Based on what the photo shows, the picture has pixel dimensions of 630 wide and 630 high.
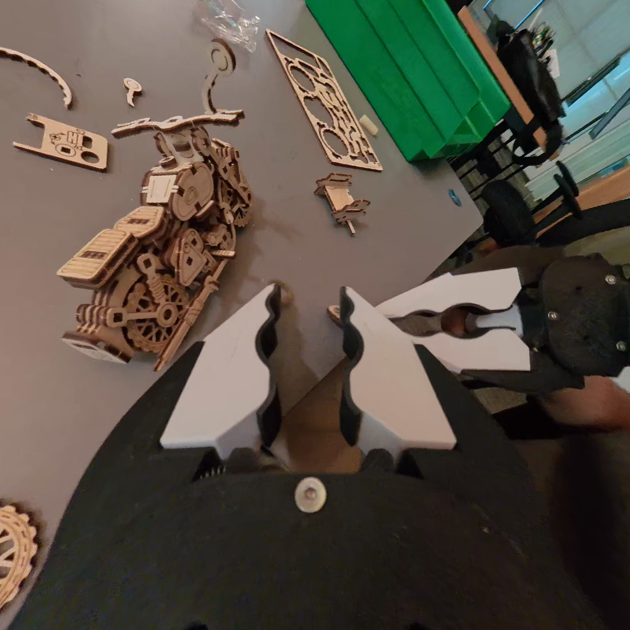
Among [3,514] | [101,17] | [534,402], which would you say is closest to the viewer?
[3,514]

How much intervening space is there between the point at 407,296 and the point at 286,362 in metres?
0.086

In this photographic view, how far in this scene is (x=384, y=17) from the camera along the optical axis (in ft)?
1.029

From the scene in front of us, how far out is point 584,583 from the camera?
0.139 meters

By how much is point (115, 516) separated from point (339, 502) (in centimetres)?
4.3

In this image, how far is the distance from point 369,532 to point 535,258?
18.9 centimetres

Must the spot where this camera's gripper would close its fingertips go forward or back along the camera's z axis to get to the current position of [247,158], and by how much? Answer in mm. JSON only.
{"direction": "forward", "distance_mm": 47}

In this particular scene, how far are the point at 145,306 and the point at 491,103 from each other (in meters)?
0.591

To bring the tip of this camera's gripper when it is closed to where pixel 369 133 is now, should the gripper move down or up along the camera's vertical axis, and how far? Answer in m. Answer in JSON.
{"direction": "up", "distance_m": 0.217}

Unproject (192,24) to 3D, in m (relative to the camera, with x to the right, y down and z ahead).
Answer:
(-0.101, -0.241, 0.219)

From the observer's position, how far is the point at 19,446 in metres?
0.090

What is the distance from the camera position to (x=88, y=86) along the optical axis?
0.149 metres

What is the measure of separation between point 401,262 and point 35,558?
289mm

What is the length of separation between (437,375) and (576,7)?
7.647 meters

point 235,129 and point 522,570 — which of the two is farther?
point 235,129

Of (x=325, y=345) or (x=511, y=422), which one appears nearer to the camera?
(x=325, y=345)

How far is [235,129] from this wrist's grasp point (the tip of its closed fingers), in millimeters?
152

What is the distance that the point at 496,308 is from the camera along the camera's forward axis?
0.161 metres

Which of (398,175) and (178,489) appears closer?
(178,489)

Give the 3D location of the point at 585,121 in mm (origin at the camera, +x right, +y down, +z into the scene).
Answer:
(4796, -3425, 4680)

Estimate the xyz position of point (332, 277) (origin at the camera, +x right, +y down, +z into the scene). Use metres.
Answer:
(0.014, -0.030, 0.206)

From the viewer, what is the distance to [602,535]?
154mm

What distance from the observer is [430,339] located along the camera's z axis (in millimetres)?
159

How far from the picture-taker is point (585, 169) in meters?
4.634

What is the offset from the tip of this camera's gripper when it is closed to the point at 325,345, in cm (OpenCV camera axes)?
(0.7, 3.5, 2.7)

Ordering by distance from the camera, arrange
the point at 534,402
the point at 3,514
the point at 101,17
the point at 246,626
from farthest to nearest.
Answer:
1. the point at 534,402
2. the point at 101,17
3. the point at 3,514
4. the point at 246,626

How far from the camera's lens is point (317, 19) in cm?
36.4
